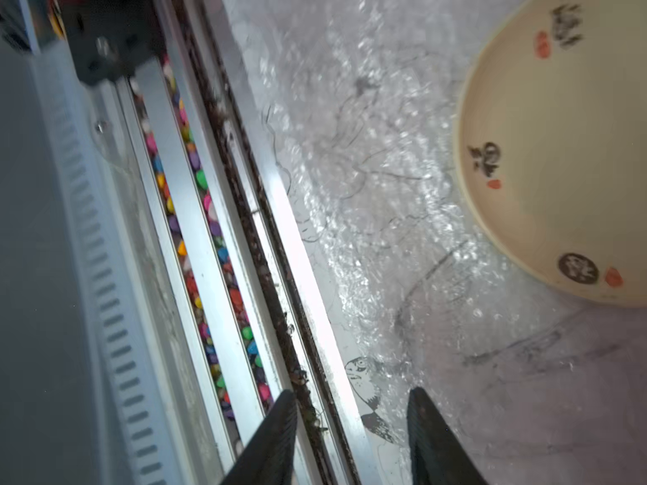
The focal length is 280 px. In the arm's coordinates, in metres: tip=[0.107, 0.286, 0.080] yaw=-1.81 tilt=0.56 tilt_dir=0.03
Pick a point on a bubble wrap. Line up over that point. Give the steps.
Bubble wrap: pixel (594, 402)
Going straight down, the gripper lands at: (374, 347)
Error right in the picture ~ 0.114 m
Error up in the picture ~ -0.019 m
Picture right, in the arm's axes = (cos(yaw), sin(yaw)) = (cos(-1.81), sin(-1.81)) = (-0.237, -0.972)
Picture up, in the arm's axes = (-sin(yaw), cos(yaw)) = (0.972, -0.237)
Move = error right * picture right + error up * picture up = 0.114 * (-0.237, -0.972) + (-0.019) * (0.972, -0.237) = (-0.045, -0.106) m
Target = tip + move = (0.107, 0.286) + (-0.045, -0.106) = (0.062, 0.180) m
Distance to move = sqrt((-0.045)**2 + (-0.106)**2) = 0.115 m
Already lined up (within 0.02 m)? 0.115 >= 0.02, so no
